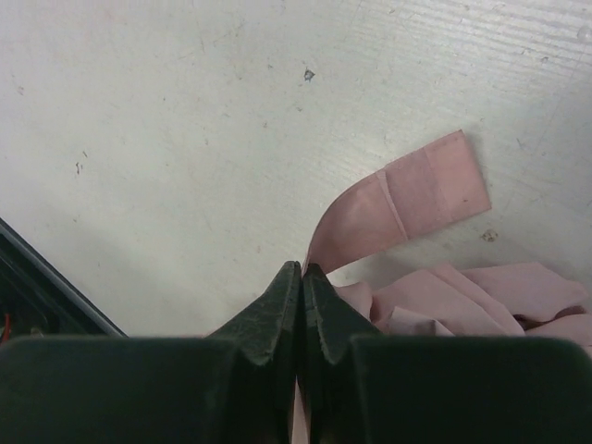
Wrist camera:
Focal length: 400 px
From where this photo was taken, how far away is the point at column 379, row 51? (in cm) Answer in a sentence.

The camera is separated from the point at column 379, row 51 by 14.7 centimetres.

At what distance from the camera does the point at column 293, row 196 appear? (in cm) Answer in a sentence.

The range from the camera to the point at column 293, row 196 is 18.6 centimetres.

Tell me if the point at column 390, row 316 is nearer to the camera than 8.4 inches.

yes

